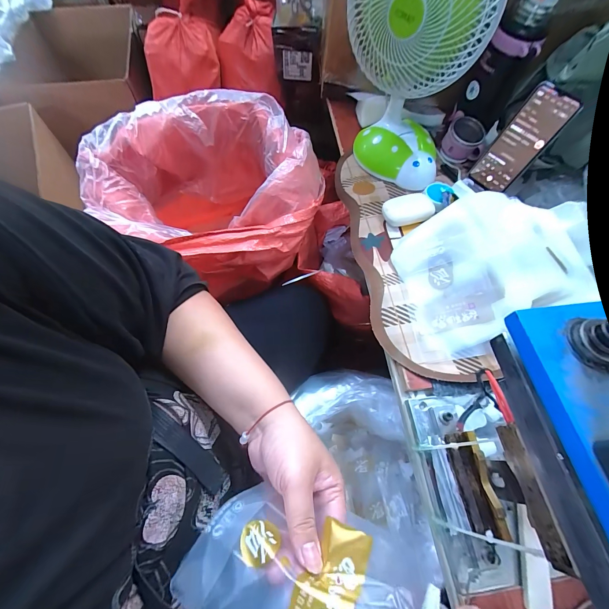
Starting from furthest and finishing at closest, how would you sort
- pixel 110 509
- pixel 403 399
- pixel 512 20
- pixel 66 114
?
pixel 66 114 → pixel 512 20 → pixel 403 399 → pixel 110 509

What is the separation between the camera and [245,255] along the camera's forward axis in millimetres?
502

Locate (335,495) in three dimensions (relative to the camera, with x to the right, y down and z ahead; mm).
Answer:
(28, 171, 262)

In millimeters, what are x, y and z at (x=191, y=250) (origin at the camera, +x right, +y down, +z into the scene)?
(-189, -91, 492)

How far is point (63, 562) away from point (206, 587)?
10.5 cm

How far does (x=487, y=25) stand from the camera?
1.260ft

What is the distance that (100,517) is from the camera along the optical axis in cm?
19.2

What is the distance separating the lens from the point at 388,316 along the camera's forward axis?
0.456 meters

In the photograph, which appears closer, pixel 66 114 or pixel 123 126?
pixel 123 126

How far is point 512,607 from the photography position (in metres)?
0.305

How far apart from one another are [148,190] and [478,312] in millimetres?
632

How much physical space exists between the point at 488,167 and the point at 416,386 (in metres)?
0.425

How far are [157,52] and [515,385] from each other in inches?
39.93

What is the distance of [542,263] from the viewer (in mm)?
397

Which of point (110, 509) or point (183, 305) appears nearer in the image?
point (110, 509)

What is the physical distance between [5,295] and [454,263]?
491mm

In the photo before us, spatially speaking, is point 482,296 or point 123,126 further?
point 123,126

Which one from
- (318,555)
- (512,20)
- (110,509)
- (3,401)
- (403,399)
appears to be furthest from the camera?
(512,20)

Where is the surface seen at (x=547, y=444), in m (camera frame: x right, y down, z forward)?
(0.168, 0.096, 0.202)

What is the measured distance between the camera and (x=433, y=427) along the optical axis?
1.249 feet

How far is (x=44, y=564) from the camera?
16.2 centimetres

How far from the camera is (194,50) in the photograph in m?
0.765

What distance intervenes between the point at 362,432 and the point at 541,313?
474mm
